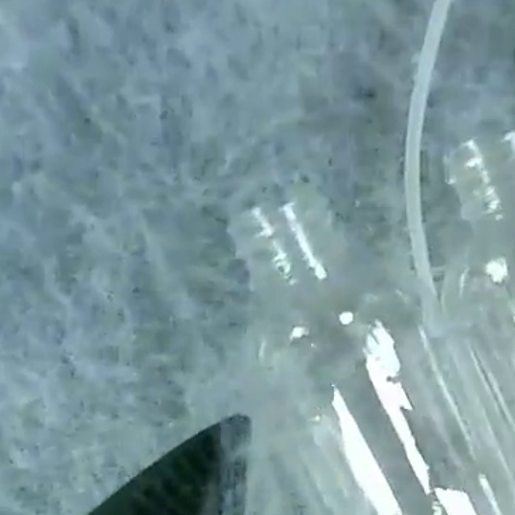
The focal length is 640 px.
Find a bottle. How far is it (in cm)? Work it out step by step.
Position in the image: (350, 420)
Opposite edges: (268, 470), (438, 412)
Size in pixels = sqrt((438 - 268)^2 + (470 - 412)^2) = 180 px
True size ≈ 4.0 cm
Distance = focal length * true size / size in pixels = 640 * 4.0 / 180 = 14.2 cm
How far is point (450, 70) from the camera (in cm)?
12.9
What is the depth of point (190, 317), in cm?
14.0
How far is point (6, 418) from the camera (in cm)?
14.5
